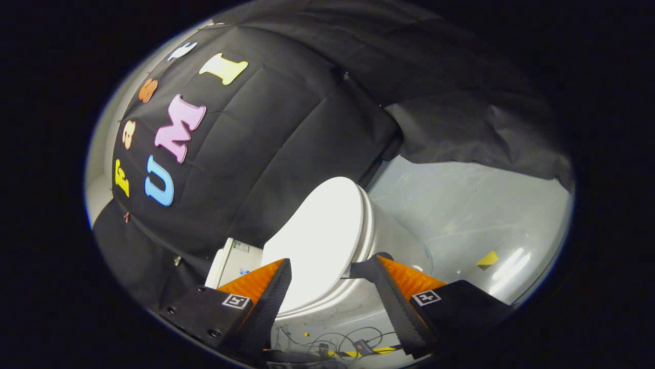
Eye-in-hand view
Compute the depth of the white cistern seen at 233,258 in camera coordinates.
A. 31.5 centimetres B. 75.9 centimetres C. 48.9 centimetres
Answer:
C
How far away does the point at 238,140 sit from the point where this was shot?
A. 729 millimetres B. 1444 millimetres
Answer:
A
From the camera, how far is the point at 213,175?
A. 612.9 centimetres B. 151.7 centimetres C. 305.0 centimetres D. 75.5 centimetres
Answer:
D
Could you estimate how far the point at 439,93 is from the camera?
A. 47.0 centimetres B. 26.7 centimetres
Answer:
A
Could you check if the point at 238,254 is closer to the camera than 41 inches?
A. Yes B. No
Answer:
A
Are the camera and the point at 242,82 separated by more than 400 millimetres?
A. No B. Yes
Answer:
B
